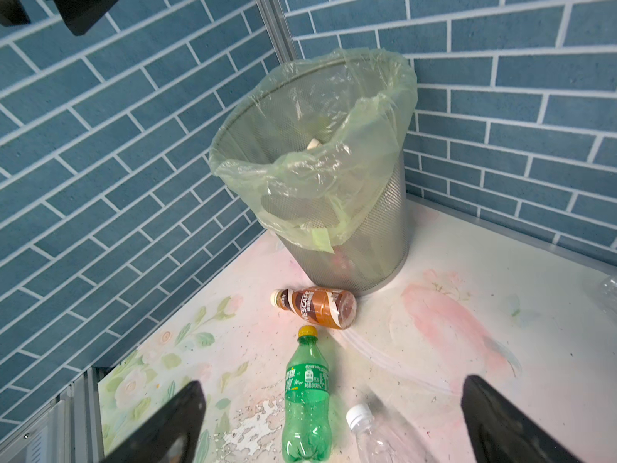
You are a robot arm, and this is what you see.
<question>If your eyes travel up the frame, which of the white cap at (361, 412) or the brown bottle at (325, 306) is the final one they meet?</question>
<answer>the brown bottle</answer>
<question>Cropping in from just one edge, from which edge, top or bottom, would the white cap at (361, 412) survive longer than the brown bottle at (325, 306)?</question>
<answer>top</answer>
